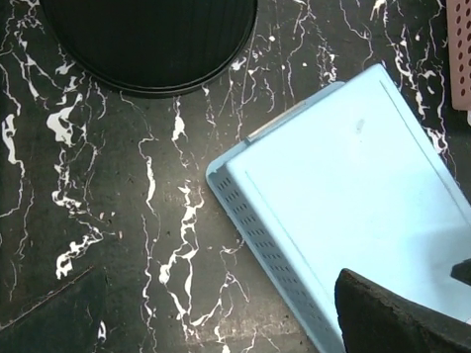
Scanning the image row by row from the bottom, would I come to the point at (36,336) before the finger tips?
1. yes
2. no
1. yes
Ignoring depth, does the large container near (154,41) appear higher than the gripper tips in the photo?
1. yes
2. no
1. yes
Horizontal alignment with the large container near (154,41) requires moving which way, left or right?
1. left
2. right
1. left
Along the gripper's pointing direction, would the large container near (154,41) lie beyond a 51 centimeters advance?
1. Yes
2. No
2. No
